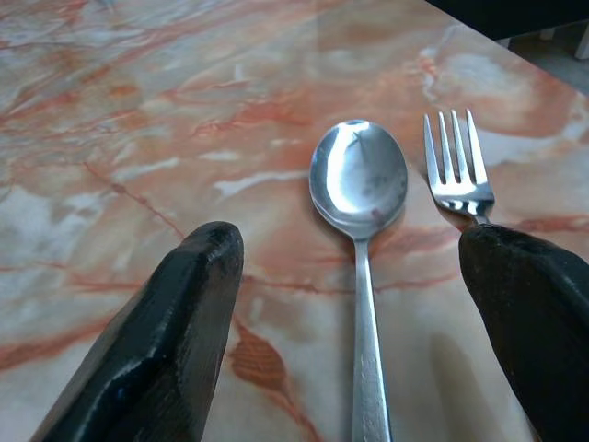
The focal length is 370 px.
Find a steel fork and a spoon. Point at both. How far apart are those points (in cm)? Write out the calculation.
Steel fork: pixel (469, 197), depth ≈ 15.3 cm
Spoon: pixel (359, 169), depth ≈ 15.6 cm
Offset across the image ≈ 4.7 cm
Depth offset = 15.6 − 15.3 = 0.3 cm
Distance = √(offset across the image² + depth offset²) = √(4.7² + 0.3²) = 4.7 cm
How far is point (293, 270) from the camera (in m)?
0.145
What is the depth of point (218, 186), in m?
0.190
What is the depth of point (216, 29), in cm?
36.9
